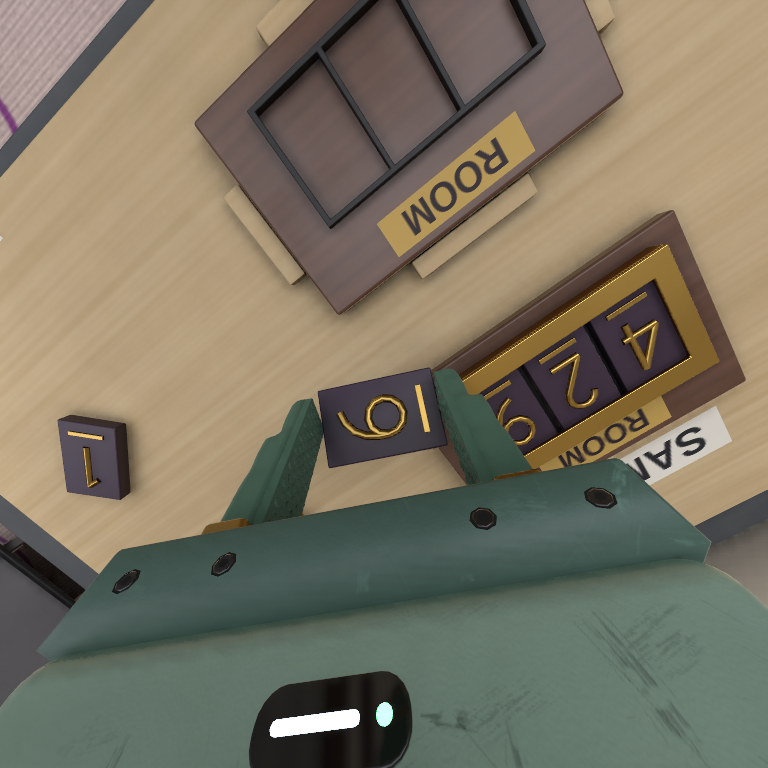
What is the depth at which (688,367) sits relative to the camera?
183 mm

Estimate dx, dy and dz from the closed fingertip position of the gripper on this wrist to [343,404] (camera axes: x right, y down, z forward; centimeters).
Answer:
(-1.7, 0.2, 0.3)

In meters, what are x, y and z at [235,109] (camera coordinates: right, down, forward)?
(-0.078, -0.144, 0.160)

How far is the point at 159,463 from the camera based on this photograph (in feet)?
0.761

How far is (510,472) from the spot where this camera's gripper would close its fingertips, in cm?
8.3

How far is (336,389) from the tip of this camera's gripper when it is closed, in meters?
0.022

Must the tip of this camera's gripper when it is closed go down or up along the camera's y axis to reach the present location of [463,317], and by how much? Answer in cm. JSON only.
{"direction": "up", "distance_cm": 5.3}

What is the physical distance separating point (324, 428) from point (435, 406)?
0.057 meters

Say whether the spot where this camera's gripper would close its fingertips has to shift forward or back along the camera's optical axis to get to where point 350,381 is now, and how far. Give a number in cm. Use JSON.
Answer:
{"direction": "forward", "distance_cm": 6.1}

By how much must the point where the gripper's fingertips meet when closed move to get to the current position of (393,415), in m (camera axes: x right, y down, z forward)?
(0.008, 0.007, -0.001)

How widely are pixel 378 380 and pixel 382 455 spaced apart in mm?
37

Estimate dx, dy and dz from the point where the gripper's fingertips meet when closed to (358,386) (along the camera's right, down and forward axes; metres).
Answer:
(-0.009, -0.008, 0.004)

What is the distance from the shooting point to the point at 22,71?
2.853ft

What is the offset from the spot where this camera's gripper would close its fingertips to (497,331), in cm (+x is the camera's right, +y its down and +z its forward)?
(7.5, -4.2, 3.9)

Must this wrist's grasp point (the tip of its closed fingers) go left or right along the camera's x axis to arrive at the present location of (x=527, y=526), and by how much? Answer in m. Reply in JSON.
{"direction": "right", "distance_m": 0.028}

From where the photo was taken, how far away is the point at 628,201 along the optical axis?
7.12 inches

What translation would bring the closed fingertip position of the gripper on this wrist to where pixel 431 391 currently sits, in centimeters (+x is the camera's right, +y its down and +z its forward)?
(2.7, -0.5, 0.0)

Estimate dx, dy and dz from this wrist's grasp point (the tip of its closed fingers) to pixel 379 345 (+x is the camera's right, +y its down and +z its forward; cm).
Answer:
(0.1, -3.5, 5.3)

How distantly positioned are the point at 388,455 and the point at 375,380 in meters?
0.038

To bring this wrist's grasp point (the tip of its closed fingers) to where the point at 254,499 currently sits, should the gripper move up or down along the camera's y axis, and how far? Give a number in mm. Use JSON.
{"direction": "down", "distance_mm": 26}
